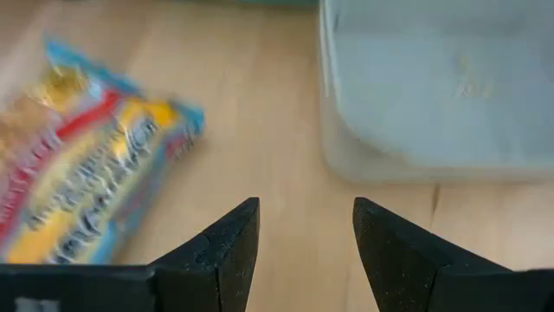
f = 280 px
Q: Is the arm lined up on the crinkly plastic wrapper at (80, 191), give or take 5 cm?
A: No.
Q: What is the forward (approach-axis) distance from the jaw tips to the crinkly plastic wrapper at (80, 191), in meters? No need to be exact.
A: Approx. 0.04 m.
